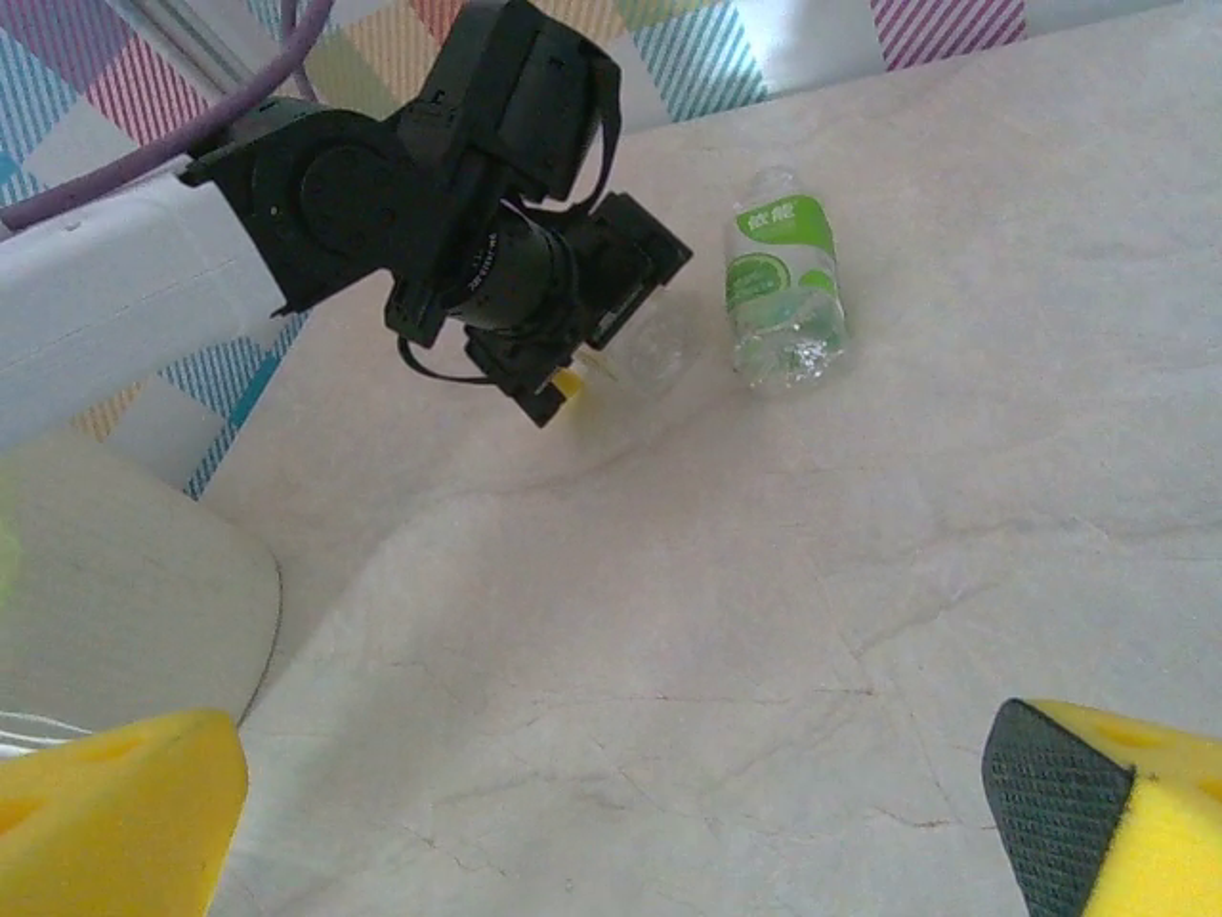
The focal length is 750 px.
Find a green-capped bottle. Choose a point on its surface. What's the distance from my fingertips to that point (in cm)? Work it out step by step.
Where the fingertips would meet: pixel (614, 744), depth ≈ 9.3 cm
Green-capped bottle: pixel (783, 295), depth ≈ 38.4 cm
Forward = object depth − fingertip depth = 38.4 − 9.3 = 29.1 cm
Right of the fingertips ≈ 9.2 cm
Down from the fingertips ≈ -12.0 cm
Total distance = √(forward² + right² + down²) = √(29.1² + 9.2² + (-12.0)²) = 32.8 cm
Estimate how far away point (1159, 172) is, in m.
0.374
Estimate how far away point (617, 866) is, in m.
0.332
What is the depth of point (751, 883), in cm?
30.2
